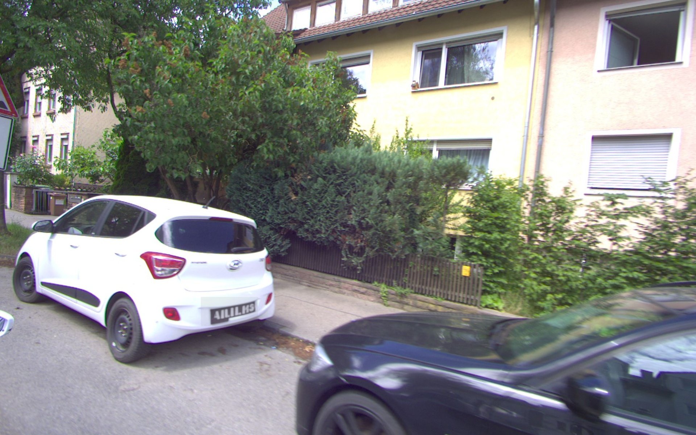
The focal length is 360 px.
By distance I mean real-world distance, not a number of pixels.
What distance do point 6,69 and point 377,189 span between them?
27.7ft

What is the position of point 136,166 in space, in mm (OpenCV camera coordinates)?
(-6643, -1816, 11130)

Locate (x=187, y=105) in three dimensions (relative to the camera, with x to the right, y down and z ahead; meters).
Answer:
(-2.36, -1.71, 5.21)

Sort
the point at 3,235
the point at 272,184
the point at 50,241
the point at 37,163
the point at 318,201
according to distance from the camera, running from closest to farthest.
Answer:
the point at 50,241 → the point at 318,201 → the point at 272,184 → the point at 3,235 → the point at 37,163

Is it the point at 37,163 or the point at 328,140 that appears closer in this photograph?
the point at 328,140

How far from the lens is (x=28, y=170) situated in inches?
679

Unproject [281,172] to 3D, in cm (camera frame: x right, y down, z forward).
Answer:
(-125, -97, 652)

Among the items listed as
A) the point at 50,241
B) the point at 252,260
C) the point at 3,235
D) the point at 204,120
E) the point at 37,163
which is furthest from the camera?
the point at 37,163

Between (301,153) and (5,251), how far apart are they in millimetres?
5850

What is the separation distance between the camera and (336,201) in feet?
20.6

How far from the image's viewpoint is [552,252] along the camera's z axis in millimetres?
5262

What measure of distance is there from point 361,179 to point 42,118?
80.3 feet

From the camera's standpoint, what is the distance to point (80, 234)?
14.0 feet

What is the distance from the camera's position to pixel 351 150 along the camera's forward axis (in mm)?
6931

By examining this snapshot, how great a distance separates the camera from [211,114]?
6.32m

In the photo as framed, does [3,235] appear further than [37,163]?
No

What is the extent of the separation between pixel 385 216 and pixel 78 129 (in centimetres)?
2046

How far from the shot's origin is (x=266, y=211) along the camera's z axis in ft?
23.1

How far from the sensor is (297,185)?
671 cm

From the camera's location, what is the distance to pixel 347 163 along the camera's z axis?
613 centimetres

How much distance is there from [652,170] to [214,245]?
365 inches

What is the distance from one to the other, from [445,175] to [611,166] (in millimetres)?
5354

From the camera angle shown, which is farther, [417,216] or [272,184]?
[272,184]
